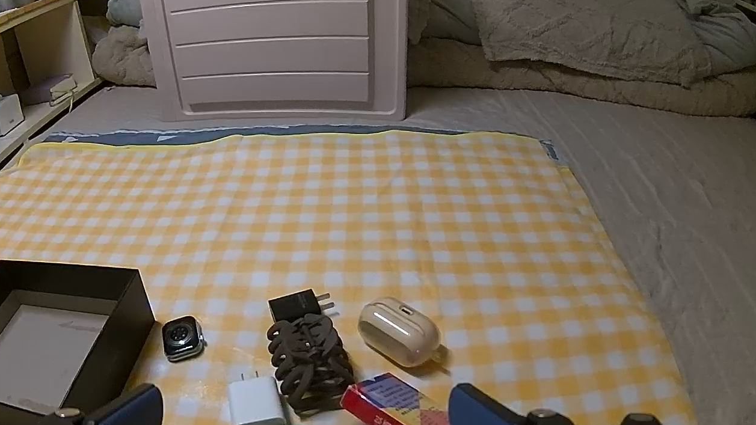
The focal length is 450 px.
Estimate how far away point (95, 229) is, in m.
0.58
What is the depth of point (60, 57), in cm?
102.7
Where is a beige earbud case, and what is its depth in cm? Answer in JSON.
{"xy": [399, 333], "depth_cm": 36.8}
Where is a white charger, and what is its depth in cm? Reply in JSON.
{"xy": [255, 410], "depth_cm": 33.4}
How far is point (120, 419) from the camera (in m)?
0.10
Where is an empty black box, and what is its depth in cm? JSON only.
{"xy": [132, 305], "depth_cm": 39.7}
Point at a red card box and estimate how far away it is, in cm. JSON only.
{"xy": [405, 422], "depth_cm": 29.6}
